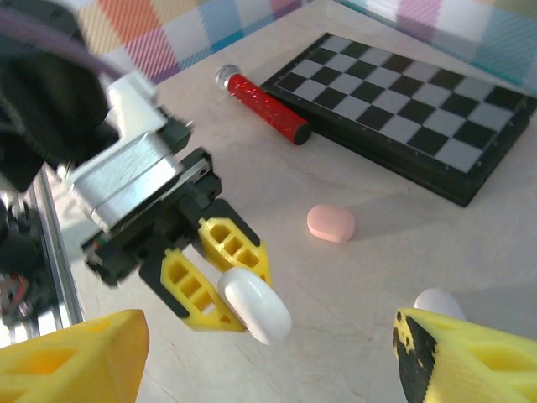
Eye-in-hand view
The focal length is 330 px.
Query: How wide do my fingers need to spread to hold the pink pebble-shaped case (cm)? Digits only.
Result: 5.7
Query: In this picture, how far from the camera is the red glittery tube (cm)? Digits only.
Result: 49.5
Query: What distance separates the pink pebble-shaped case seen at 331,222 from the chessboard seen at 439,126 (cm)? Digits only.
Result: 19.8
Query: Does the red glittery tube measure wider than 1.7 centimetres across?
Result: yes
